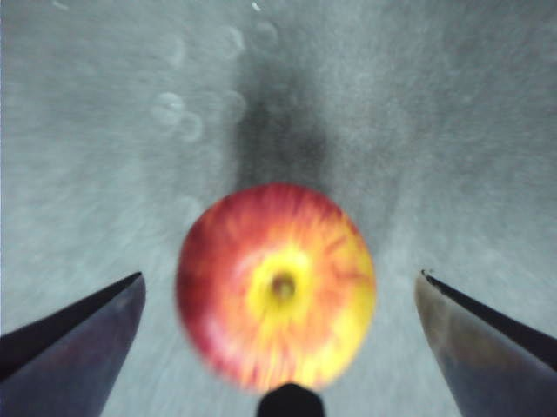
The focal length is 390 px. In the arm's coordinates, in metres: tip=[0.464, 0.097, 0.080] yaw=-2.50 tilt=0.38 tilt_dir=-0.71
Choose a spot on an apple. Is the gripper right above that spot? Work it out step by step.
Apple: pixel (275, 277)
Going straight down, the gripper lands at: (284, 282)
Error right in the image: about -0.003 m
Error up in the image: about 0.002 m
Image right, in the arm's axes = (cos(yaw), sin(yaw)) = (cos(-2.50), sin(-2.50)) = (-0.801, -0.598)
Image up, in the arm's axes = (-sin(yaw), cos(yaw)) = (0.598, -0.801)
Move = error right * image right + error up * image up = -0.003 * (-0.801, -0.598) + 0.002 * (0.598, -0.801) = (0.004, 0.000) m
New position = tip + move = (0.464, 0.097) + (0.004, 0.000) = (0.468, 0.097) m
Length of the move = sqrt(0.004^2 + 0.000^2) = 0.004 m
Lined up (within 0.02 m)? 0.004 < 0.02, so yes
